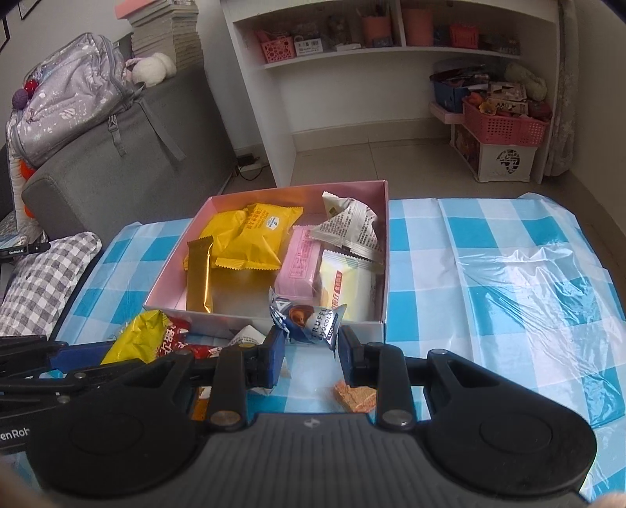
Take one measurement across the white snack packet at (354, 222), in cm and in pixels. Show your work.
Physical size ≈ 4.9 cm
Opposite edges: (346, 247), (362, 203)
Size in the image = √((362 − 346)² + (247 − 203)²) = 47 px
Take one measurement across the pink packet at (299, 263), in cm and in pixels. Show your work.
Physical size ≈ 3.5 cm
Opposite edges: (283, 262), (317, 266)
Size in the image = √((317 − 283)² + (266 − 262)²) = 34 px
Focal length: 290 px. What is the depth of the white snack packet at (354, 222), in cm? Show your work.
Distance = focal length × physical size ÷ size in the image = 290 × 4.9 ÷ 47 = 30.2 cm
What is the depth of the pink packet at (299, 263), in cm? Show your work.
Distance = focal length × physical size ÷ size in the image = 290 × 3.5 ÷ 34 = 29.9 cm
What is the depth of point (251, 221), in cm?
32.5
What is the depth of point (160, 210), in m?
0.700
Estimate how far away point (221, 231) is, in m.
0.345
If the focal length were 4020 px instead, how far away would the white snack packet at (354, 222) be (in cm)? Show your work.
Distance = focal length × physical size ÷ size in the image = 4020 × 4.9 ÷ 47 = 419.1 cm
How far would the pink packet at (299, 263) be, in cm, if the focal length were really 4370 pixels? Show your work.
Distance = focal length × physical size ÷ size in the image = 4370 × 3.5 ÷ 34 = 449.9 cm
